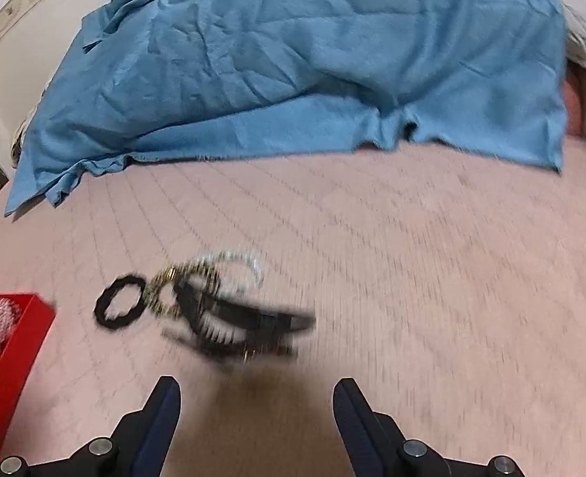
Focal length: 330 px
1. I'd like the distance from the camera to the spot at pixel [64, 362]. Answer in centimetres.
~21.2 centimetres
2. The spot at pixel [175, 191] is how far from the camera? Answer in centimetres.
~37.0 centimetres
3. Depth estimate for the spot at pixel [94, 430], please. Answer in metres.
~0.165 metres
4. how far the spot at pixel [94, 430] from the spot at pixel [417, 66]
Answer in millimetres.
~504 millimetres
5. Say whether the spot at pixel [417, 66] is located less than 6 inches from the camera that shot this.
Nope
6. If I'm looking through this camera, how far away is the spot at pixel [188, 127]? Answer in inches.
~17.3 inches
